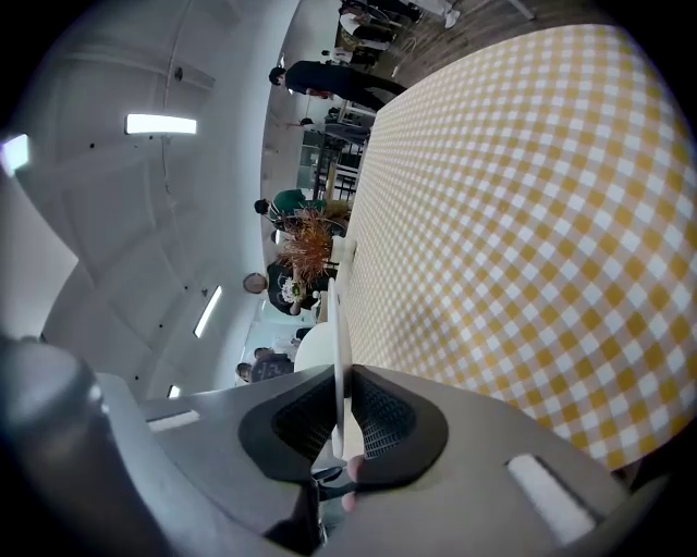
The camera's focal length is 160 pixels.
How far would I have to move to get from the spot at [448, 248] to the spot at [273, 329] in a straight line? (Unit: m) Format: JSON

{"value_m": 4.298}

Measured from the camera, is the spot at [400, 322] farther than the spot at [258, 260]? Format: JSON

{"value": false}

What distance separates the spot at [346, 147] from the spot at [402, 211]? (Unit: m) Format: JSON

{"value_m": 4.993}

